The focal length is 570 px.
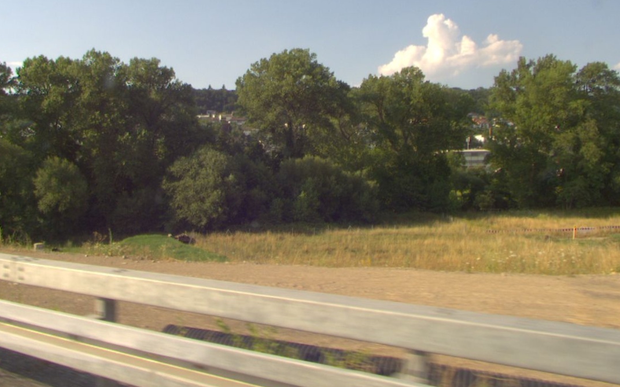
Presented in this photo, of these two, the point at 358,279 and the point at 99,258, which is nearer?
the point at 358,279

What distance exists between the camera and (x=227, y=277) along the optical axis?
13.0 metres

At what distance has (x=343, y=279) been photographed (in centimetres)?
1322

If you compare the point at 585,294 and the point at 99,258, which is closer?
the point at 585,294

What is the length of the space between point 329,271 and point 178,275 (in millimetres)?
3822

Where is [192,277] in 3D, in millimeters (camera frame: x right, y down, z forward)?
(-2734, 1868, 12930)

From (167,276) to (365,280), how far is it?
179 inches

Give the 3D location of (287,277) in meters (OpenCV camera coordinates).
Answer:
(-0.57, 1.86, 13.16)

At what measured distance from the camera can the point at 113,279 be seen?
12.4m

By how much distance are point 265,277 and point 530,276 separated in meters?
6.65

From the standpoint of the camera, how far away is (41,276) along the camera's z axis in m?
12.6

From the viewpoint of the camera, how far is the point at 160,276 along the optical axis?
13.0 metres

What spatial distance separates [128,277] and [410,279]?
6.52m

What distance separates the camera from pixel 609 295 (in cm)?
1255

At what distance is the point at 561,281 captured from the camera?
568 inches

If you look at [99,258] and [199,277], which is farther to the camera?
[99,258]

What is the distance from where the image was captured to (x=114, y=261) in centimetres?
1518

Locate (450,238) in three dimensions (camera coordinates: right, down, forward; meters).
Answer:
(17.81, 5.51, 77.01)

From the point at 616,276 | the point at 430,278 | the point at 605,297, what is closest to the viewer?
the point at 605,297

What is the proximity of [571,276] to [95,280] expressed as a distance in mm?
11503

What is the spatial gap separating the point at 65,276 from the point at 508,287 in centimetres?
986

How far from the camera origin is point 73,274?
12.9 m

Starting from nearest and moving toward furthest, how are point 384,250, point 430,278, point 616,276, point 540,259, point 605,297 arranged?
point 605,297, point 430,278, point 616,276, point 540,259, point 384,250
